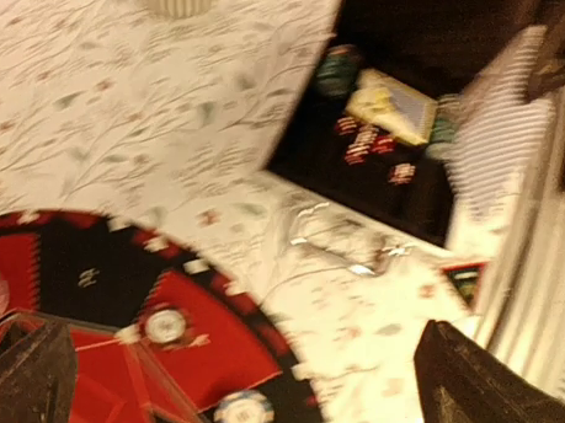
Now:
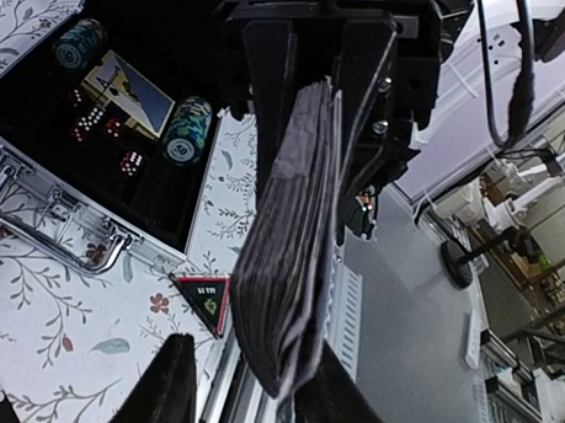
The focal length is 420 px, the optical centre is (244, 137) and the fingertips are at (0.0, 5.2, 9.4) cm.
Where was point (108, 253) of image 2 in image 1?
[385, 258]
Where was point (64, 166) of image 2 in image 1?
[344, 194]
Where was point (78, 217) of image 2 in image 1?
[359, 232]
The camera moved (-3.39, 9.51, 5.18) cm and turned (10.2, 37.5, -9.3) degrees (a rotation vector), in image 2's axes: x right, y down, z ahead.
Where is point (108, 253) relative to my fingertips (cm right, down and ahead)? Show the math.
In image 1: (385, 258)
Lens distortion: noticeable, but triangulation still works here
With the camera's turn undone = (385, 258) rotated by (-10.2, -37.5, 9.3) degrees = (69, 349)
Parallax in y = 349 - 253 = 96 px
Pixels from centre = 349 - 137 = 212 px
Depth = (focal length * move down - pixels from centre * move ahead) / parallax = (420 * 9.51 - 212 * 5.18) / 96 = (3994.2 - 1098.16) / 96 = 2896.04 / 96 = 30.2 cm
Right of the camera ~ -10.3 cm
Down from the camera ~ 8.9 cm
From the fingertips = (right, down, depth) - fingertips = (-10.3, 8.9, 30.2) - (0.0, 5.2, 9.4) = (-10.3, 3.7, 20.8) cm
Between the fingers? no
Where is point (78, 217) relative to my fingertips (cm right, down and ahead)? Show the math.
In image 1: (359, 232)
Lens distortion: noticeable, but triangulation still works here
With the camera's turn undone = (359, 232) rotated by (-10.2, -37.5, 9.3) degrees = (44, 320)
Parallax in y = 320 - 217 = 103 px
Pixels from centre = 320 - 137 = 183 px
Depth = (focal length * move down - pixels from centre * move ahead) / parallax = (420 * 9.51 - 183 * 5.18) / 103 = (3994.2 - 947.94) / 103 = 3046.26 / 103 = 29.6 cm
Right of the camera ~ -12.5 cm
Down from the camera ~ 6.0 cm
From the fingertips = (right, down, depth) - fingertips = (-12.5, 6.0, 29.6) - (0.0, 5.2, 9.4) = (-12.5, 0.8, 20.2) cm
Between the fingers? no
